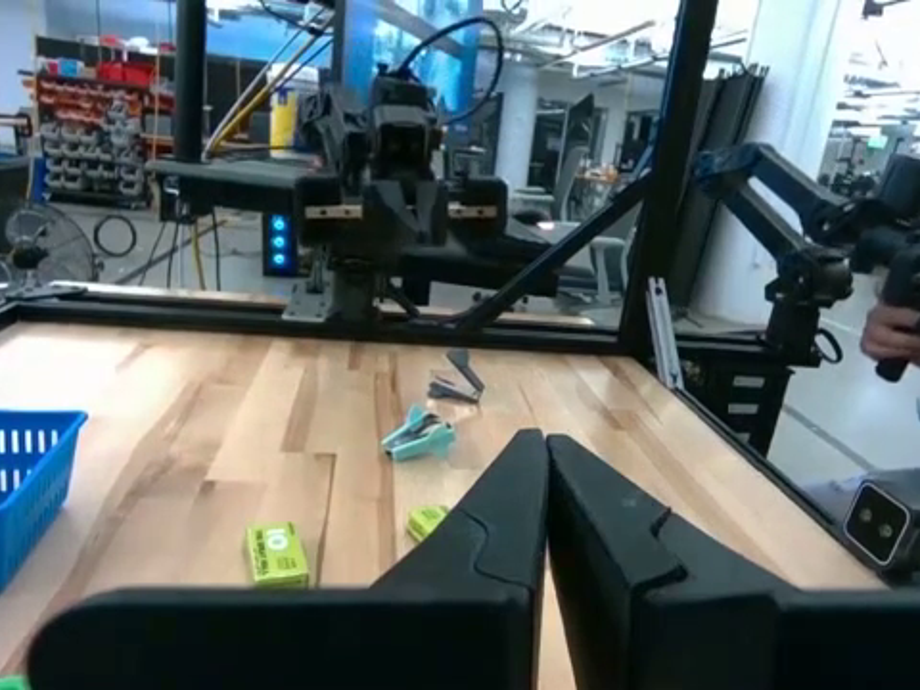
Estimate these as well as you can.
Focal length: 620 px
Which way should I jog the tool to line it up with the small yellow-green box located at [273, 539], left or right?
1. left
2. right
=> 1
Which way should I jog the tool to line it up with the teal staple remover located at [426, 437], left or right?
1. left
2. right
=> 1
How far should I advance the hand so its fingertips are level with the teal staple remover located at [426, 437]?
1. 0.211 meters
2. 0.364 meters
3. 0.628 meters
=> 2
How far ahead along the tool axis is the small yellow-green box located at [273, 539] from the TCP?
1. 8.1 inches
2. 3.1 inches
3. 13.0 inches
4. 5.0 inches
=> 1
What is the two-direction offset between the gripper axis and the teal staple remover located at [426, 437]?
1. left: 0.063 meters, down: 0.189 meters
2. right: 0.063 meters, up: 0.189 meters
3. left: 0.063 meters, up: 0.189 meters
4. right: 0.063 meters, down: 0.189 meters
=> 1
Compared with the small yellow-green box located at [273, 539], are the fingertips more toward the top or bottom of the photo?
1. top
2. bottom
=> 1
